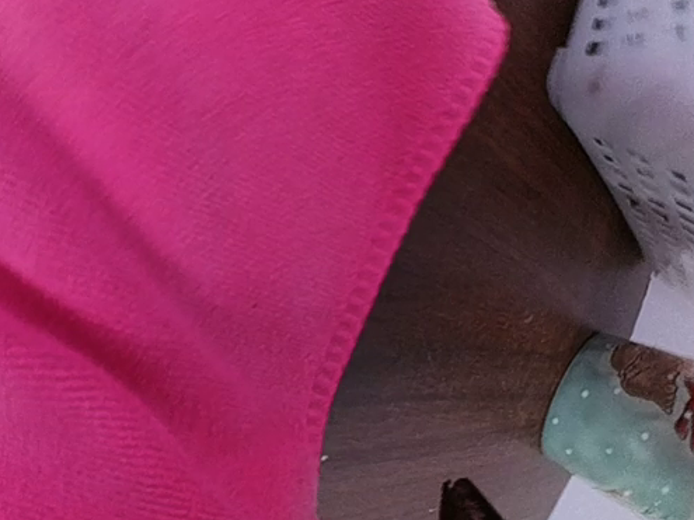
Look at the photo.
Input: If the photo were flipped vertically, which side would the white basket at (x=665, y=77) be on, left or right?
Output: right
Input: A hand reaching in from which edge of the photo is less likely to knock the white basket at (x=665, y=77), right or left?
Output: left
